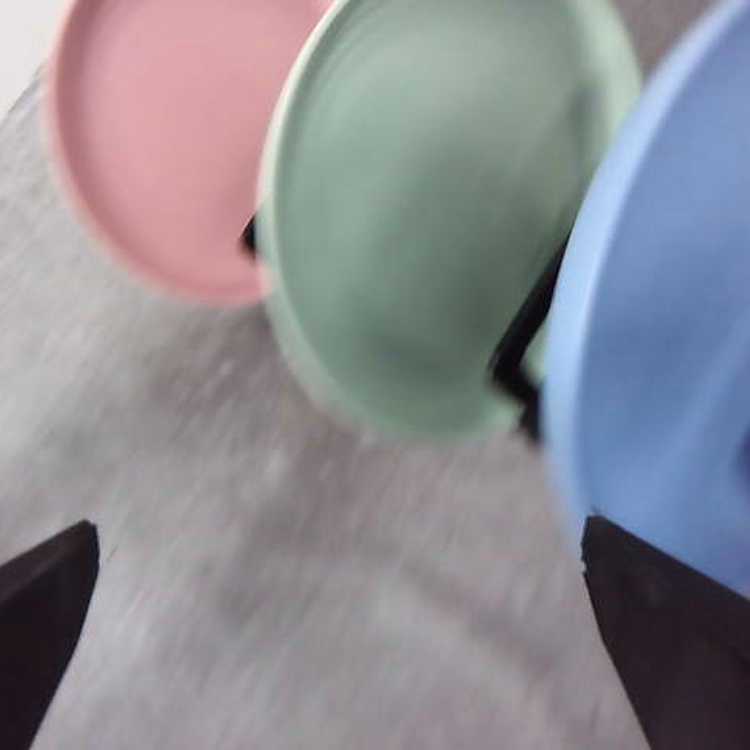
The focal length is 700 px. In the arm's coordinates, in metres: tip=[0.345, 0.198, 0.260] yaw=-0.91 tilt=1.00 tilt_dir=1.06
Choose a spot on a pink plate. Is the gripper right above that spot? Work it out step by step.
Pink plate: at (163, 89)
Spot straight below the gripper: (616, 679)
Gap right in the image ~ -0.155 m
Gap up in the image ~ 0.289 m
Image right, in the arm's axes = (cos(yaw), sin(yaw)) = (cos(-0.91), sin(-0.91)) = (0.614, -0.790)
Image up, in the arm's axes = (-sin(yaw), cos(yaw)) = (0.790, 0.614)
Move = gap right * image right + gap up * image up = -0.155 * (0.614, -0.790) + 0.289 * (0.790, 0.614) = (0.133, 0.300) m
Goal = tip + move = (0.345, 0.198) + (0.133, 0.300) = (0.478, 0.498) m
Distance to move = sqrt(0.133**2 + 0.300**2) = 0.328 m
Lined up (within 0.02 m)? 0.328 >= 0.02, so no
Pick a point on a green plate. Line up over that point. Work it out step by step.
Green plate: at (441, 132)
Spot straight below the gripper: (616, 679)
Gap right in the image ~ -0.008 m
Gap up in the image ~ 0.197 m
Image right, in the arm's axes = (cos(yaw), sin(yaw)) = (cos(-0.91), sin(-0.91)) = (0.614, -0.790)
Image up, in the arm's axes = (-sin(yaw), cos(yaw)) = (0.790, 0.614)
Move = gap right * image right + gap up * image up = -0.008 * (0.614, -0.790) + 0.197 * (0.790, 0.614) = (0.151, 0.127) m
Goal = tip + move = (0.345, 0.198) + (0.151, 0.127) = (0.496, 0.325) m
Distance to move = sqrt(0.151**2 + 0.127**2) = 0.197 m
Already lined up (within 0.02 m)? 0.197 >= 0.02, so no
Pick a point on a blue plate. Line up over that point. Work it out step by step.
Blue plate: at (688, 386)
Spot straight below the gripper: (616, 679)
Gap right in the image ~ 0.056 m
Gap up in the image ~ 0.080 m
Image right, in the arm's axes = (cos(yaw), sin(yaw)) = (cos(-0.91), sin(-0.91)) = (0.614, -0.790)
Image up, in the arm's axes = (-sin(yaw), cos(yaw)) = (0.790, 0.614)
Move = gap right * image right + gap up * image up = 0.056 * (0.614, -0.790) + 0.080 * (0.790, 0.614) = (0.098, 0.005) m
Goal = tip + move = (0.345, 0.198) + (0.098, 0.005) = (0.443, 0.203) m
Distance to move = sqrt(0.098**2 + 0.005**2) = 0.098 m
Already lined up (within 0.02 m)? 0.098 >= 0.02, so no
